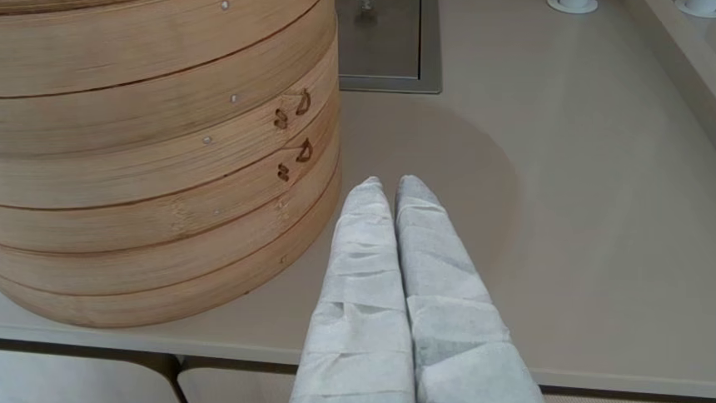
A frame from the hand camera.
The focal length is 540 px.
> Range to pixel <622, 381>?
24.1 centimeters
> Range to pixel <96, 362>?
26.9 centimeters
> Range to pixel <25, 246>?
21.4 centimeters
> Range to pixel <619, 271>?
27.5 centimeters
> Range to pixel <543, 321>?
25.9 centimeters
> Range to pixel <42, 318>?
25.5 centimeters
